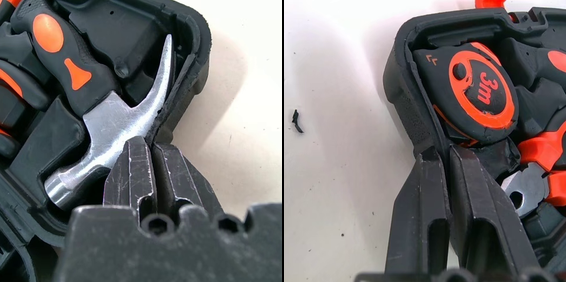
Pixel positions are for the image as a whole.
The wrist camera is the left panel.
Give me the range from the camera to the hammer at column 105, row 126.
A) 512 millimetres
B) 250 millimetres
C) 1050 millimetres
D) 122 millimetres
=> D
Now find how far the hammer at column 105, row 126 is from the point at column 225, row 50.
A) 78 millimetres
B) 126 millimetres
=> A
I'd like the distance from the camera to the point at column 163, row 108.
A) 105 millimetres
B) 392 millimetres
C) 54 millimetres
D) 203 millimetres
=> A
Which lies at the greater depth: the point at column 125, row 196 or the point at column 264, row 20?
A) the point at column 264, row 20
B) the point at column 125, row 196
=> A
